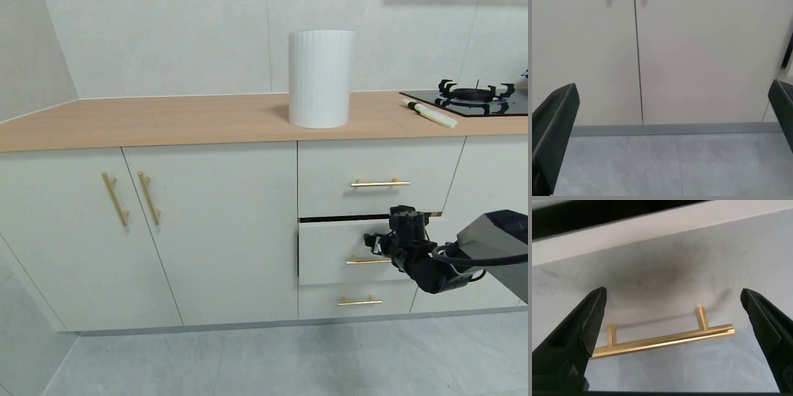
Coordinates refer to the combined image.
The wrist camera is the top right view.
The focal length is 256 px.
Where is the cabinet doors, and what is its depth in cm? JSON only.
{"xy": [640, 35], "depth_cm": 64.6}
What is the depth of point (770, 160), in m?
0.874
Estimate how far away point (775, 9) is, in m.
0.611
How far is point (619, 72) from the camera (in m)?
0.717
